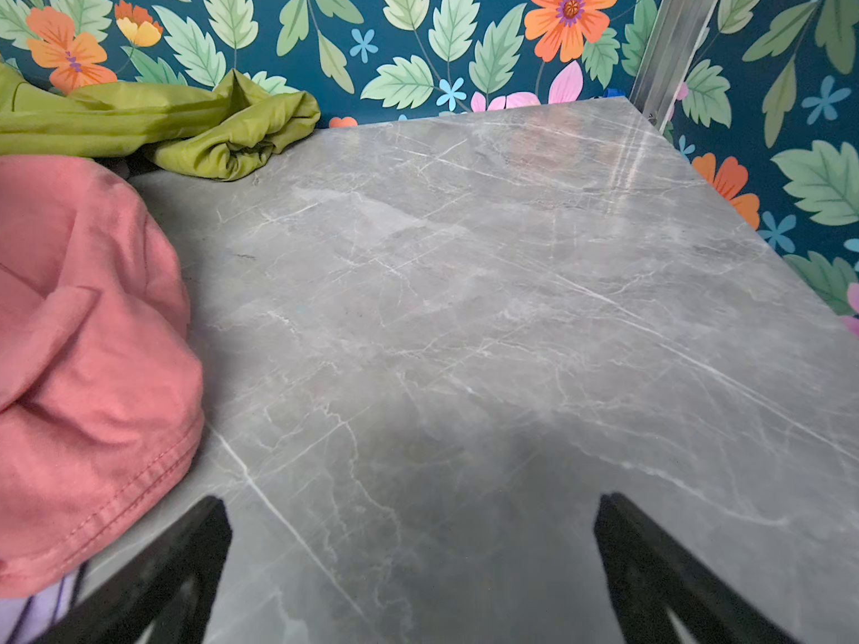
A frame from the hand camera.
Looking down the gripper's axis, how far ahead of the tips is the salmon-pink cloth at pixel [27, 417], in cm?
~6.1 cm
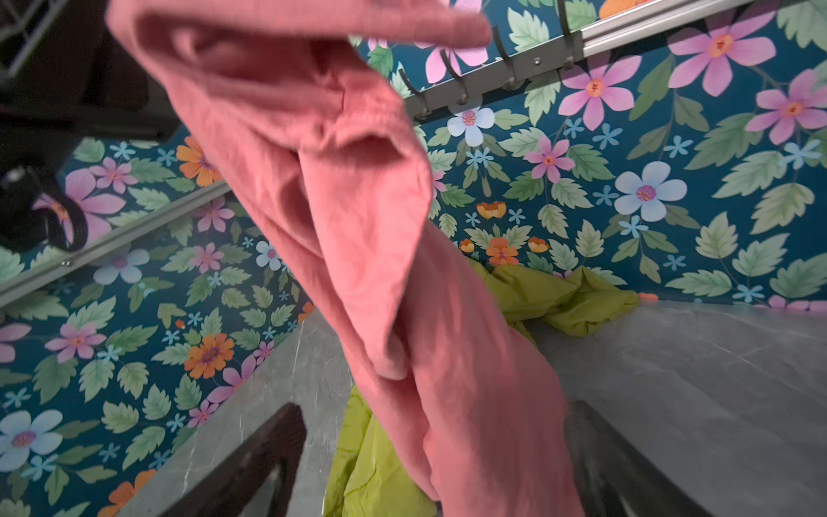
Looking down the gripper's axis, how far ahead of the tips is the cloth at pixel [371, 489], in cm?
~9.6 cm
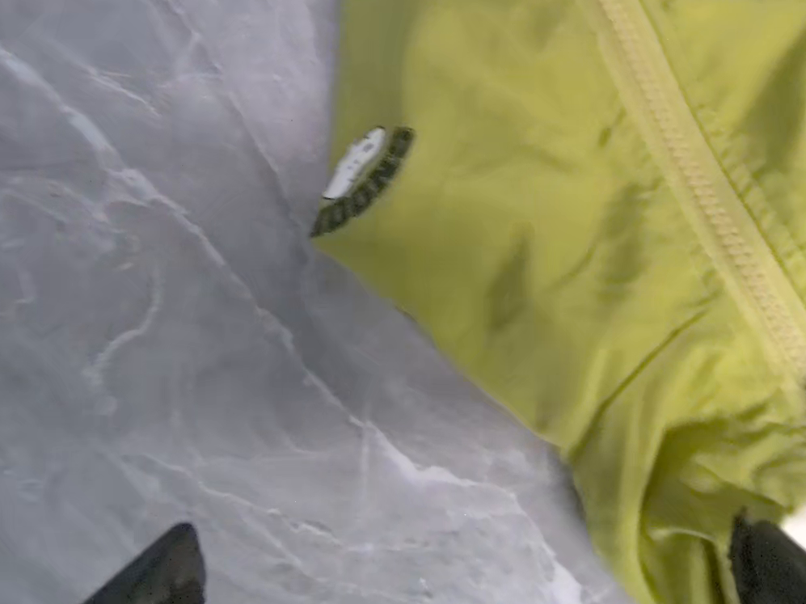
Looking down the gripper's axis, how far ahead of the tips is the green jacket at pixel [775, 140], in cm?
~10.2 cm
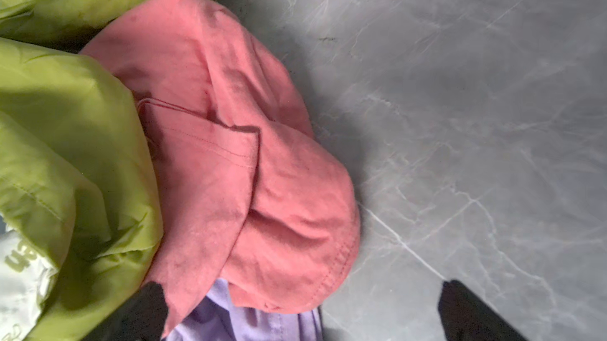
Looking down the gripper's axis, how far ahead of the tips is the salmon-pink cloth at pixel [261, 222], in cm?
~8.1 cm
